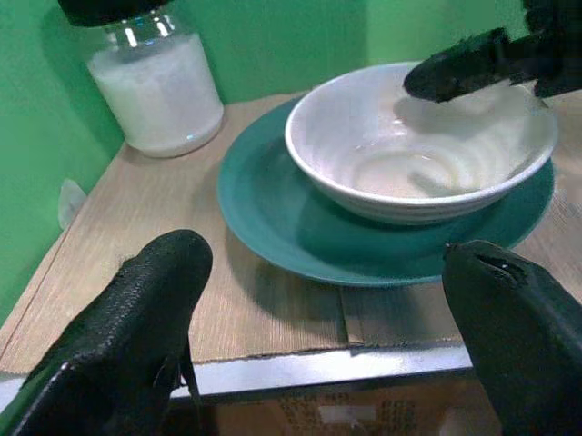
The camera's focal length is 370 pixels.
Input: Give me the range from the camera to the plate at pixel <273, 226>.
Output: From the look of it, the plate at pixel <273, 226> is 24.1 cm from the camera.
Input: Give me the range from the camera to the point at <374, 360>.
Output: From the look of it, the point at <374, 360> is 19.0 cm from the camera.
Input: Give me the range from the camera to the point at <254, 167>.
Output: From the look of it, the point at <254, 167> is 28.1 cm from the camera.
